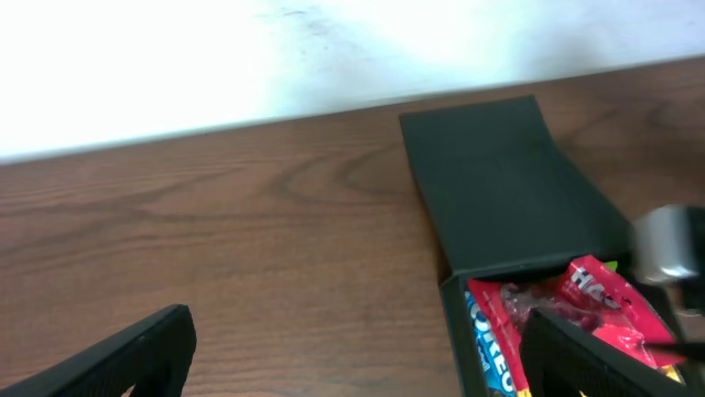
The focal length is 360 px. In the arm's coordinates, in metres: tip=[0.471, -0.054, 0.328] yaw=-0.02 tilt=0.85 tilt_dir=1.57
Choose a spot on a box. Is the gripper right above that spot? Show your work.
Box: pixel (522, 214)
Going straight down, the gripper lands at: (357, 343)
Offset right in the image ~ 0.181 m
Offset up in the image ~ 0.133 m
Image right, in the arm's axes = (cos(yaw), sin(yaw)) = (cos(-0.02), sin(-0.02)) = (1.000, -0.020)
Image up, in the arm's axes = (-sin(yaw), cos(yaw)) = (0.020, 1.000)
Move = offset right * image right + offset up * image up = 0.181 * (1.000, -0.020) + 0.133 * (0.020, 1.000) = (0.184, 0.129) m
Target = tip + move = (0.471, -0.054) + (0.184, 0.129) = (0.655, 0.075) m
Length of the move = sqrt(0.184**2 + 0.129**2) = 0.225 m
Lined up (within 0.02 m)? 0.225 >= 0.02, so no
